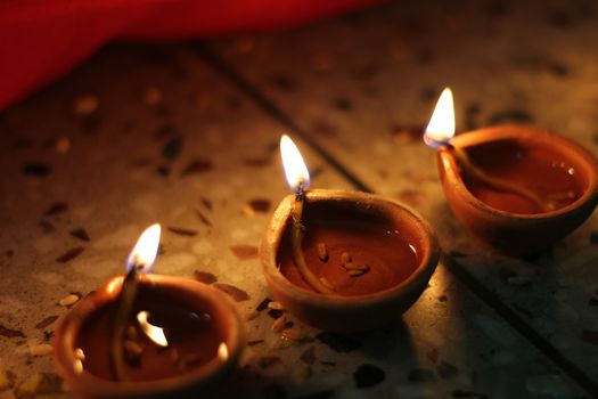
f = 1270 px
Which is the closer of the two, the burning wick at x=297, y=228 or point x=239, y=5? the burning wick at x=297, y=228
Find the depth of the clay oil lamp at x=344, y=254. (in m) 0.465m
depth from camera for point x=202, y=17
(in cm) 58.6cm
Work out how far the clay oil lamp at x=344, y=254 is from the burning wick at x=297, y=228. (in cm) 2.0cm
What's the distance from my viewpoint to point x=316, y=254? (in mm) 465mm
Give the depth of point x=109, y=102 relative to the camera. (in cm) 57.7cm
